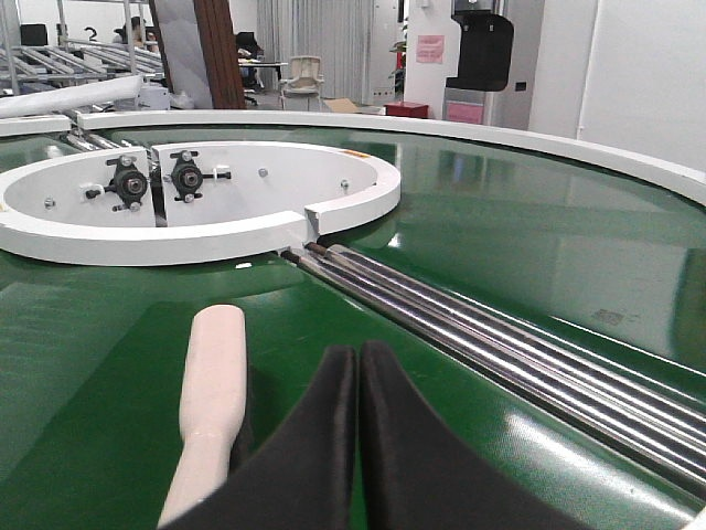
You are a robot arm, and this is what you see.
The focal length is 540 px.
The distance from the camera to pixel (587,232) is 78.2 centimetres.
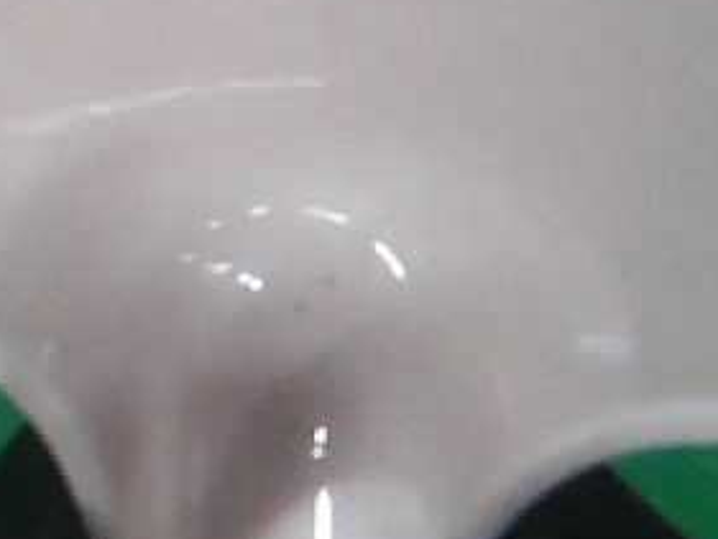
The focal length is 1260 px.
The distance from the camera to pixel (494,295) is 10.3 centimetres.
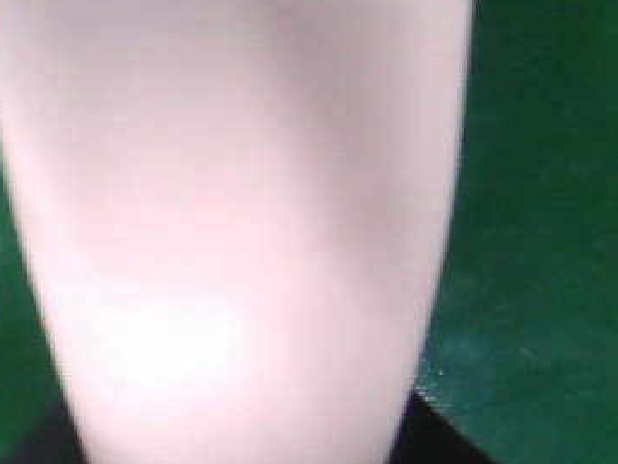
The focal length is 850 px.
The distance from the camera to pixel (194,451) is 7.9 centimetres.
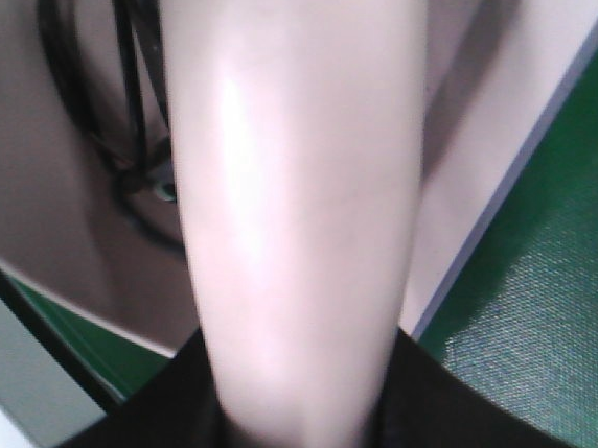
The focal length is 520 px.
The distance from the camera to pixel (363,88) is 7.2 centimetres.
